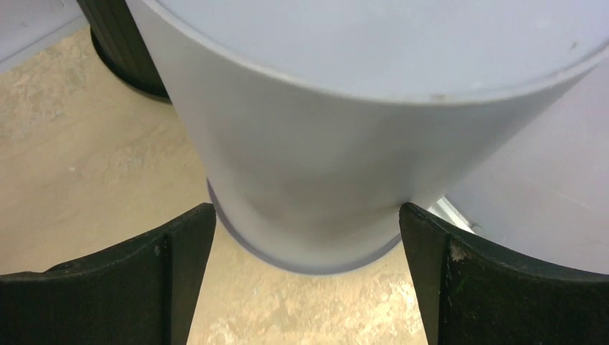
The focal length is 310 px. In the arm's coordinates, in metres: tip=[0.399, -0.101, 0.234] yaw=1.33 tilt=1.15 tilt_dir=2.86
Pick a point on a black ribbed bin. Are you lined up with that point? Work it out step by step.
Black ribbed bin: pixel (117, 39)
Where the gripper would land if lowered vertically: (292, 237)
Error right in the picture: about -0.175 m
Error up in the picture: about 0.181 m
Picture right, in the arm's axes = (cos(yaw), sin(yaw)) = (cos(1.33), sin(1.33)) = (0.238, 0.971)
Picture up, in the arm's axes = (-sin(yaw), cos(yaw)) = (-0.971, 0.238)
Move = error right * picture right + error up * picture up = -0.175 * (0.238, 0.971) + 0.181 * (-0.971, 0.238) = (-0.217, -0.127) m
Target = tip + move = (0.399, -0.101) + (-0.217, -0.127) = (0.182, -0.228) m
Length of the move = sqrt((-0.217)^2 + (-0.127)^2) = 0.251 m
Lined up (within 0.02 m)? 0.251 >= 0.02, so no
